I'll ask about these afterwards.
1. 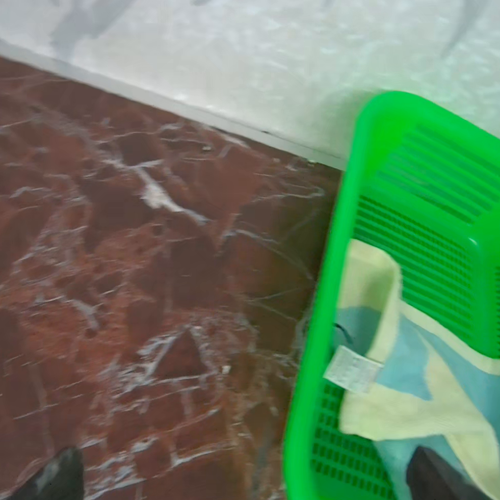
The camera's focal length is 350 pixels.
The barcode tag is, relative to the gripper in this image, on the right.
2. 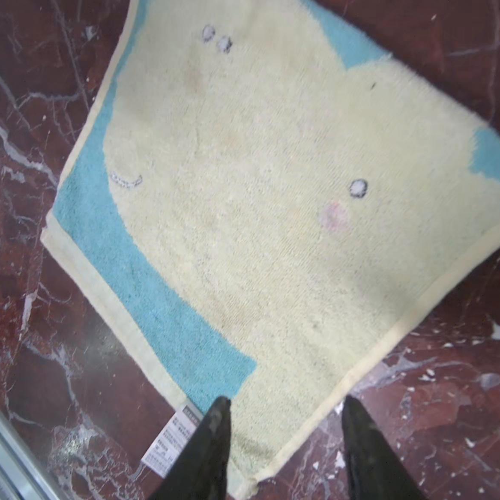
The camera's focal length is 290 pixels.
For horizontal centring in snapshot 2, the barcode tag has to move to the right.
